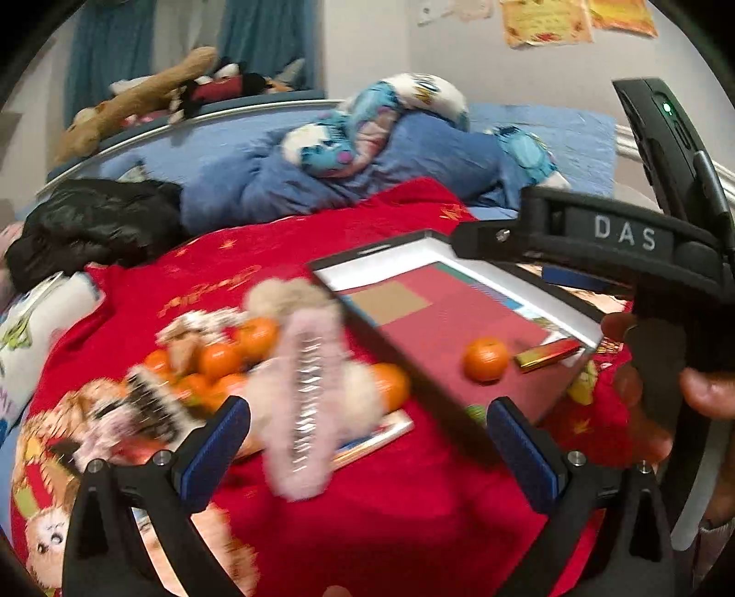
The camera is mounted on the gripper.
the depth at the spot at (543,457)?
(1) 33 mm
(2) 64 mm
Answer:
2
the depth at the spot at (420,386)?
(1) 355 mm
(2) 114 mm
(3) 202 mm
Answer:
3
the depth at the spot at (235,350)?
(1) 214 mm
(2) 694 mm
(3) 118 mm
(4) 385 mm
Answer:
1
